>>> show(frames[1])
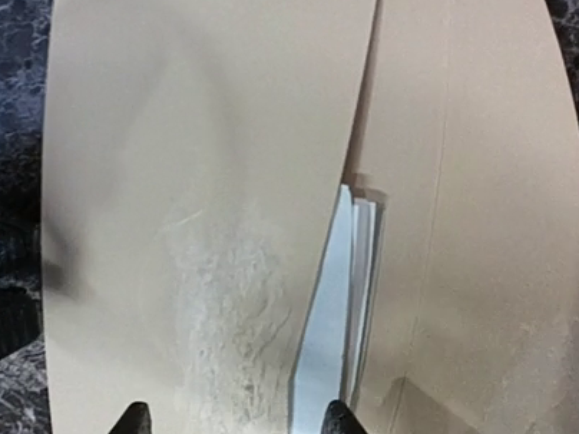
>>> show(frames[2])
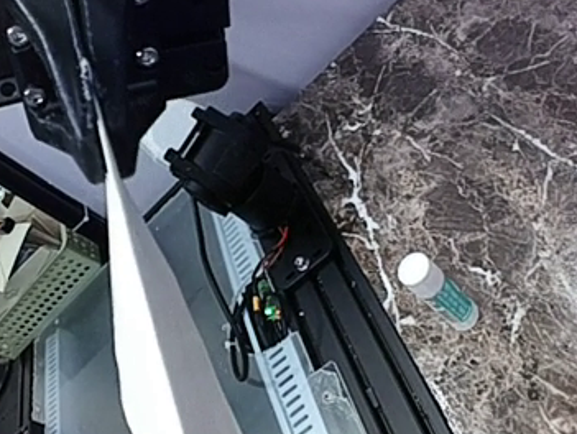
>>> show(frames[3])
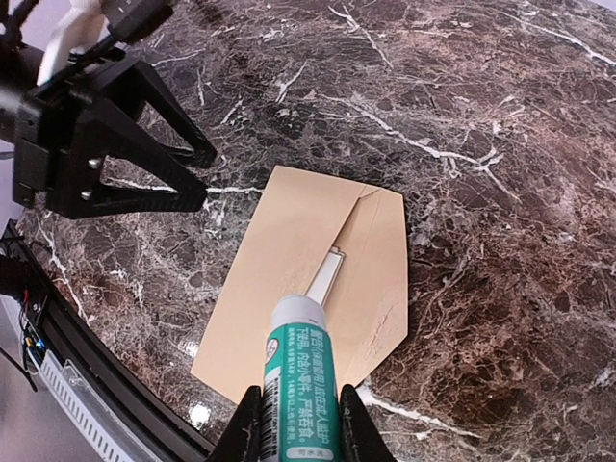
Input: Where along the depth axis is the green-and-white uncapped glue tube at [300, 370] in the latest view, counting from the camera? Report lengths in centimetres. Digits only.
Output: 8.5
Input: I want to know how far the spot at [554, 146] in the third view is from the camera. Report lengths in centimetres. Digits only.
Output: 24.1
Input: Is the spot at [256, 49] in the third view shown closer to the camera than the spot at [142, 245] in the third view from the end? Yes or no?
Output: no
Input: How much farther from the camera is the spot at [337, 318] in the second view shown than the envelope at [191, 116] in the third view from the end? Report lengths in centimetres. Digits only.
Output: 37.3
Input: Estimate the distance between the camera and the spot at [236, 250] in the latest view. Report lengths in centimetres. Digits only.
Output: 31.0
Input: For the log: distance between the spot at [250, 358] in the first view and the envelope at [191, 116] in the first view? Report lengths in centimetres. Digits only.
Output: 6.3
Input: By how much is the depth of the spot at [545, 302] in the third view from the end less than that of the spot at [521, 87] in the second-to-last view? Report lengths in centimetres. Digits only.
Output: 37.1
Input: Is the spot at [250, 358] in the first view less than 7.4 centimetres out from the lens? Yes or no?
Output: no
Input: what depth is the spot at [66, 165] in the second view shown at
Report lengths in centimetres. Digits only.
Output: 72.5
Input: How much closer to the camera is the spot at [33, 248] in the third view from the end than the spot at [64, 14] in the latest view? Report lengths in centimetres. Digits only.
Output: 31.1
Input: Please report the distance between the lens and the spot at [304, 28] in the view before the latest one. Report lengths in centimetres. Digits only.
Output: 69.8
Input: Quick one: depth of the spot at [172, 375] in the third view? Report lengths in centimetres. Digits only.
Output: 28.7
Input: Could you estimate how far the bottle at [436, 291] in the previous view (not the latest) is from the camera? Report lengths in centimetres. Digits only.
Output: 36.0
